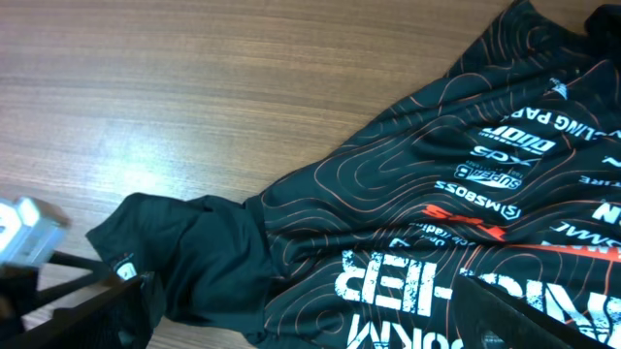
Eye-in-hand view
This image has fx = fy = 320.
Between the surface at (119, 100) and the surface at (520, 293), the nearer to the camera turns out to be the surface at (520, 293).
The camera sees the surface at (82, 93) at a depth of 0.420 m.
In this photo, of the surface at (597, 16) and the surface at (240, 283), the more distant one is the surface at (597, 16).
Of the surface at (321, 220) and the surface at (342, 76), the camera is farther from the surface at (342, 76).
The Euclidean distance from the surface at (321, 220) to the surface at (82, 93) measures 0.365 m.
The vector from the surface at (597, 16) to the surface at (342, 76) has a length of 0.321 m.
